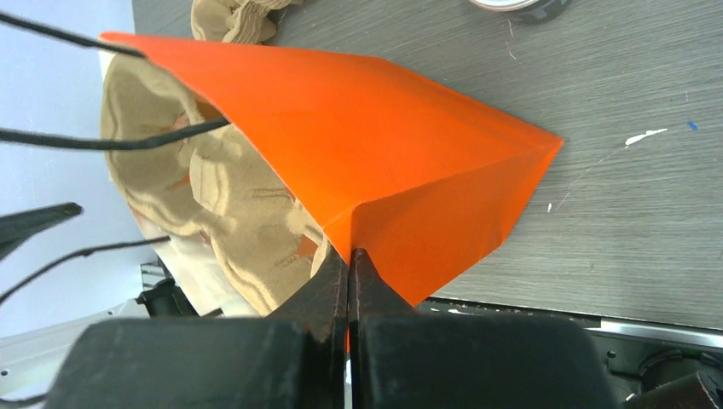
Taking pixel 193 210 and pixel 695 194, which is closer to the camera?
pixel 193 210

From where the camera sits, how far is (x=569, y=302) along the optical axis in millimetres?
334

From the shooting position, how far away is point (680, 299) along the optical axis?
28.8 cm

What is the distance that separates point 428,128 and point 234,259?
0.13 metres

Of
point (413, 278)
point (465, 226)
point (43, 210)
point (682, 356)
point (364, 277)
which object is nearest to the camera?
point (364, 277)

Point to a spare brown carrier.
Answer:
[234, 17]

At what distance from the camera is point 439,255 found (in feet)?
0.66

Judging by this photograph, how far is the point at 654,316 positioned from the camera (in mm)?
299

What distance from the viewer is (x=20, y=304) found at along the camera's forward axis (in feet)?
2.14

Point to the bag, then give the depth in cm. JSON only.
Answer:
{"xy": [384, 145], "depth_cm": 17.3}

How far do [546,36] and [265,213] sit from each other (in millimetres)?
294

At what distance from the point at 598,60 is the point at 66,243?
893mm

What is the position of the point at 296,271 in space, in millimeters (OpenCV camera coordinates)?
(-33, 34, 201)

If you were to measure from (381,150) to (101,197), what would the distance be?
812mm

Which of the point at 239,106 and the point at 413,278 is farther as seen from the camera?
the point at 413,278

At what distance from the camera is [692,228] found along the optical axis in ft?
0.92

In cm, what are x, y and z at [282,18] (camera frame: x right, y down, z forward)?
(-10.3, -26.4, 50.6)

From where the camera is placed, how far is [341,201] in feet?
0.41

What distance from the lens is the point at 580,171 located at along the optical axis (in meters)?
0.32
